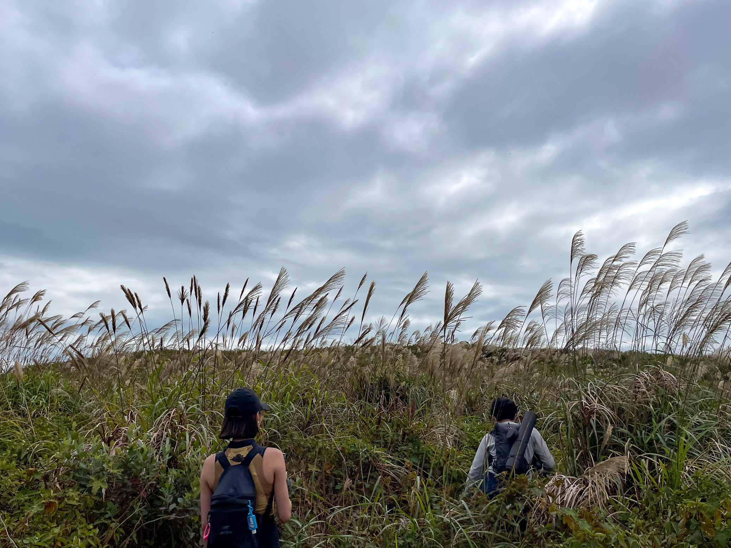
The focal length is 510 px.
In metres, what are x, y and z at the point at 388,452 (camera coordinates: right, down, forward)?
(0.23, 1.81, 5.14)

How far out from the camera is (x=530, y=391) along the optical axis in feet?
21.7

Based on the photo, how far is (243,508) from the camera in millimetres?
2824

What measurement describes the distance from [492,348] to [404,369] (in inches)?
231

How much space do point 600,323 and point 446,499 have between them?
2775mm

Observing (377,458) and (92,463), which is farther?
(377,458)

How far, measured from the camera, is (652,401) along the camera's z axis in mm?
4619

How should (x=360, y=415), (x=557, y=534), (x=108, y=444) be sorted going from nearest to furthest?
1. (x=557, y=534)
2. (x=108, y=444)
3. (x=360, y=415)

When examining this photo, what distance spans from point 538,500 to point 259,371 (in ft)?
11.7

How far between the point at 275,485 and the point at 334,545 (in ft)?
3.51

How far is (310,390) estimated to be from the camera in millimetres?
5653

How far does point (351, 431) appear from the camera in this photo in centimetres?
529

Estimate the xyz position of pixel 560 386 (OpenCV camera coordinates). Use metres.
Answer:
(1.89, 1.10, 4.96)

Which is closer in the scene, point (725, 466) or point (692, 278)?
point (725, 466)

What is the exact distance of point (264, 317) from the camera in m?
5.75

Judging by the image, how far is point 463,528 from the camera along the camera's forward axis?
3.60 metres

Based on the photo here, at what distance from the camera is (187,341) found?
571 centimetres

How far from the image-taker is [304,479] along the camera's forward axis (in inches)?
170

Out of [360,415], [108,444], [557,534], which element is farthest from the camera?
[360,415]

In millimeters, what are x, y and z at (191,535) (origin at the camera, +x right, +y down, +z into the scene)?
(-1218, 1835, 3511)

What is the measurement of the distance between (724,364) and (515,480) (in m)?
3.77

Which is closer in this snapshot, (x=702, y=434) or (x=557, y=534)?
(x=557, y=534)

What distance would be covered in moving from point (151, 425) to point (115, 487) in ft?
3.19
